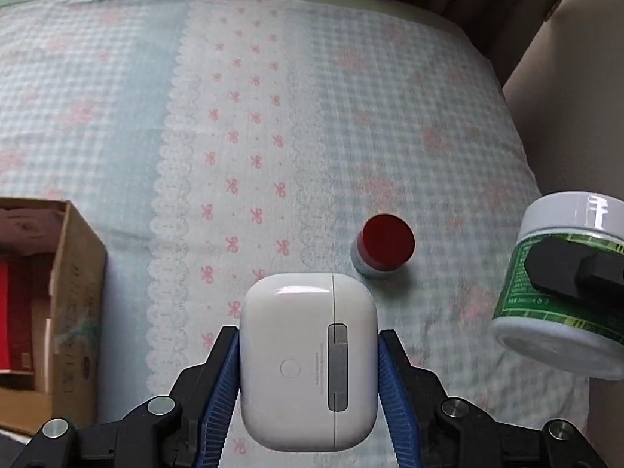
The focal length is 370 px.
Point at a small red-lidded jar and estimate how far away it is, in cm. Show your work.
Position in the image: (384, 244)
Endpoints: (357, 270), (405, 222)
Span in the image = √((405 - 357)² + (270 - 222)²) = 68 px
Actual span ≈ 6.5 cm
Depth = focal length × actual span / span in the image = 370 × 6.5 / 68 = 35.4 cm
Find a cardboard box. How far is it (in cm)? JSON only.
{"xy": [75, 312], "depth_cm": 22.9}
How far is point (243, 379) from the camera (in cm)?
10.5
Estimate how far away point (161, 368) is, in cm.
28.8
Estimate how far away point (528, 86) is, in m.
0.65
